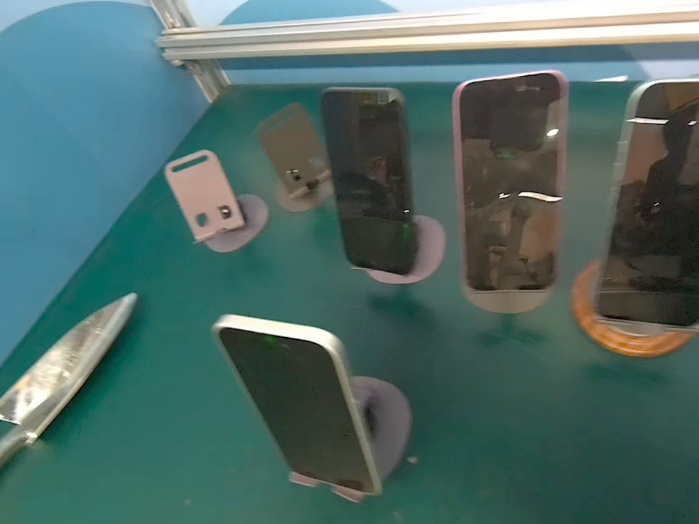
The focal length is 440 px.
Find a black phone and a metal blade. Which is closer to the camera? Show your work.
Black phone: at (363, 114), depth: about 32.8 cm
Metal blade: at (36, 397), depth: about 43.1 cm
Compare the depths: 32.8 < 43.1
Closer: black phone
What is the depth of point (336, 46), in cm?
56.7
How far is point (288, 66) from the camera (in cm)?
65.8
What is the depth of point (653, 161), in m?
0.255
